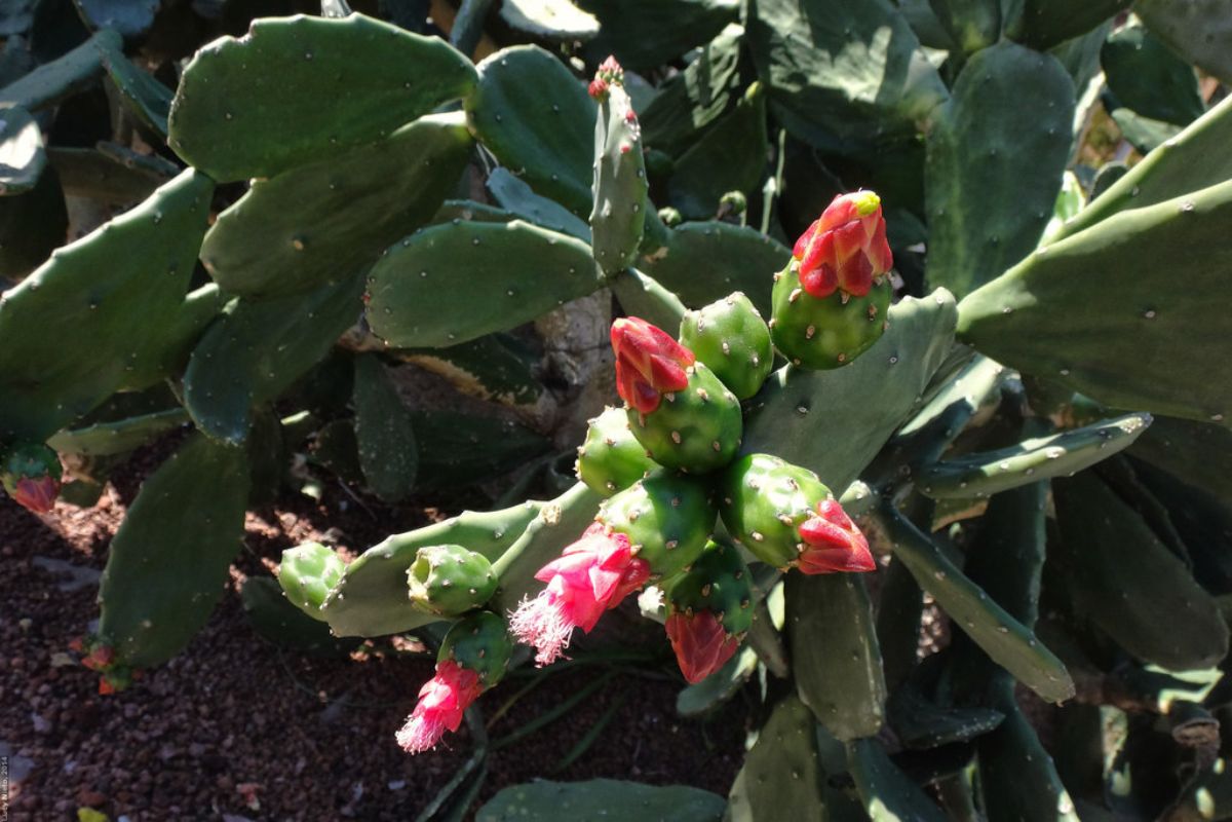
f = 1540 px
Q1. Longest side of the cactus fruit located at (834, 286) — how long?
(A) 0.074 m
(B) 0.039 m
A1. (A)

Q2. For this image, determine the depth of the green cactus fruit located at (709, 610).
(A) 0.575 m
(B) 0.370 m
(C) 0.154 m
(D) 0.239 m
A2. (A)

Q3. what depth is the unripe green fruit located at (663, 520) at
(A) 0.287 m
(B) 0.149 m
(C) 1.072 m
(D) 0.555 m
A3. (D)

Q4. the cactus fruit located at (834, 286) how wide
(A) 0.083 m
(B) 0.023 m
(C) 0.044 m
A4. (C)

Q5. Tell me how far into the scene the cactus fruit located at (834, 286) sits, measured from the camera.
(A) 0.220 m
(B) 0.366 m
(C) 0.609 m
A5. (C)

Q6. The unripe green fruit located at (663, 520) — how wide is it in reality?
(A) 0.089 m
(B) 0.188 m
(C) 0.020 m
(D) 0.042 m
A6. (D)

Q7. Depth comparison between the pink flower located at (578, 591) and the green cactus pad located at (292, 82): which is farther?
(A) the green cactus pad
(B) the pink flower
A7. (A)

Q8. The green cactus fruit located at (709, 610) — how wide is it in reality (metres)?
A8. 0.032 m

